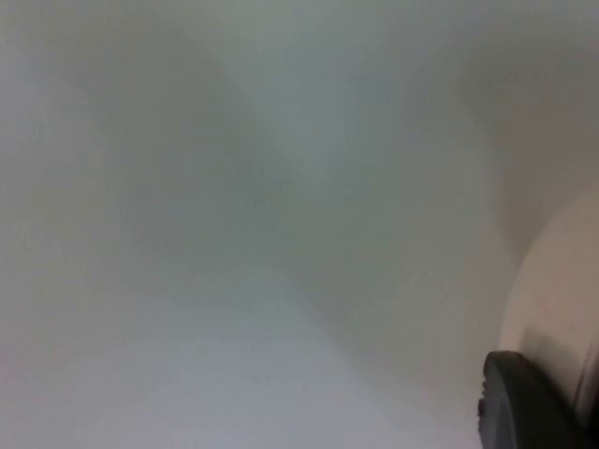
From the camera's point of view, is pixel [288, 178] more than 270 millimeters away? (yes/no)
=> No.
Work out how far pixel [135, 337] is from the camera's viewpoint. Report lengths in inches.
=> 8.5 inches.
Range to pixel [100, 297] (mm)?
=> 214 millimeters.
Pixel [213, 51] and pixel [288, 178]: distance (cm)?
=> 5.0 centimeters.
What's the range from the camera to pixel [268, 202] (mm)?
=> 206 millimeters.
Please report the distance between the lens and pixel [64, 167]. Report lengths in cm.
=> 20.7 centimeters.
